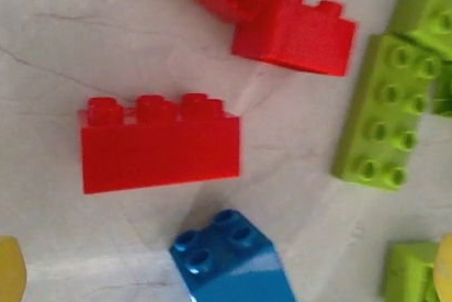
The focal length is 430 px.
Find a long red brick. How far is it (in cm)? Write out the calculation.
Location: (160, 143)
Endpoints: (82, 146), (239, 138)
Apparent span = sqrt((239 - 82)^2 + (146 - 138)^2) = 157 px
Physical span ≈ 4.6 cm
Distance from the camera = focal length * physical span / apparent span = 430 * 4.6 / 157 = 12.6 cm
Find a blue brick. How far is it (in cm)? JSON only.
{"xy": [243, 297], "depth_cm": 14.0}
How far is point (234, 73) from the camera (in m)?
0.165
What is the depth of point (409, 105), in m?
0.179
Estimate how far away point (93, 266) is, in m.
0.155
